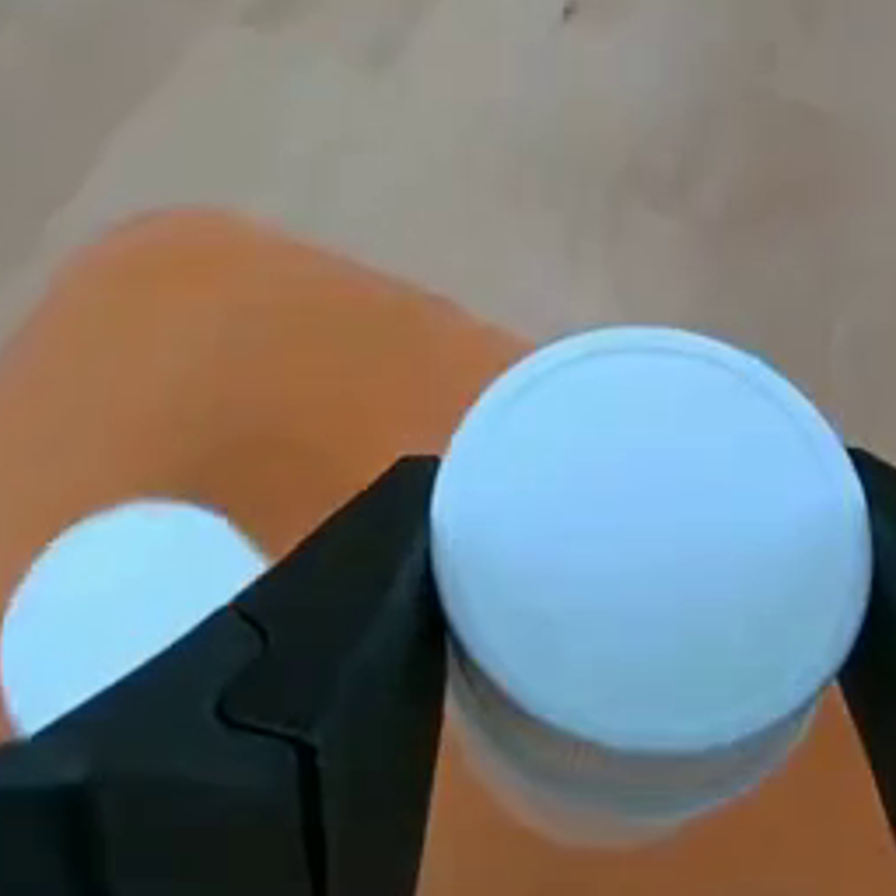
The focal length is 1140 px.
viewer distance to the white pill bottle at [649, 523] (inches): 3.5
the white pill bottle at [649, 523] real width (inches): 1.3
